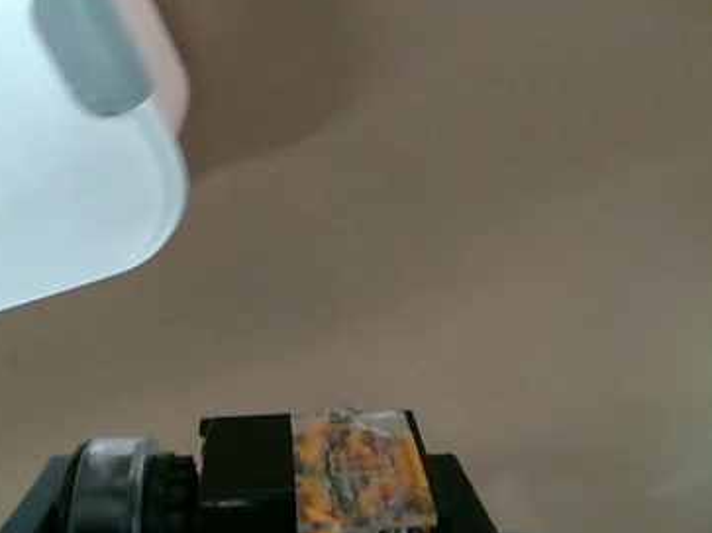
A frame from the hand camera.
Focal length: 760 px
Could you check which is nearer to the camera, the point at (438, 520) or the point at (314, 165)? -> The point at (438, 520)
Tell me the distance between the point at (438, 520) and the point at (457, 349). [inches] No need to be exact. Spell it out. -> Twenty inches
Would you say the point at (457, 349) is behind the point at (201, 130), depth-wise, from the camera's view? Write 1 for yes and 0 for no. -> 1
